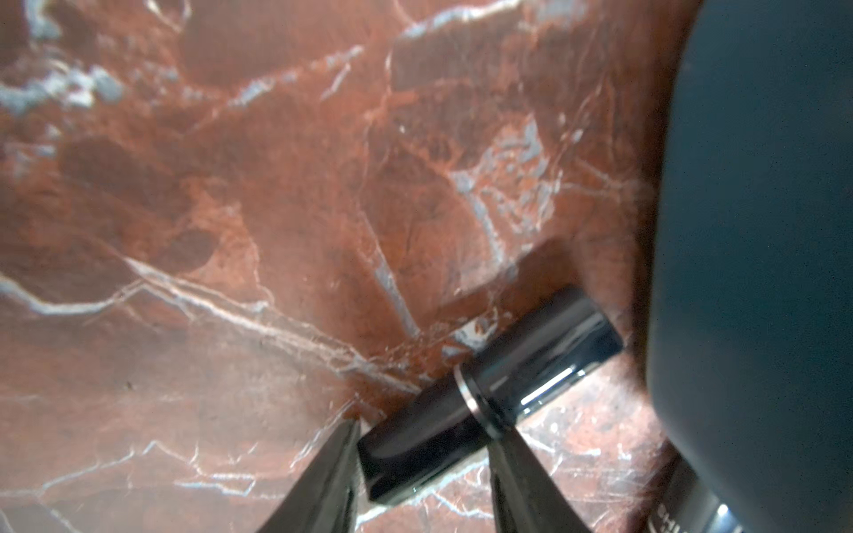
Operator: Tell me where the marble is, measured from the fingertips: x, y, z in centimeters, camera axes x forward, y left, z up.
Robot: (-2.3, 3.0, 6.8)
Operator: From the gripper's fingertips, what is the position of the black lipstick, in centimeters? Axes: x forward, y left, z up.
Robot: (-1.7, -3.6, 3.3)
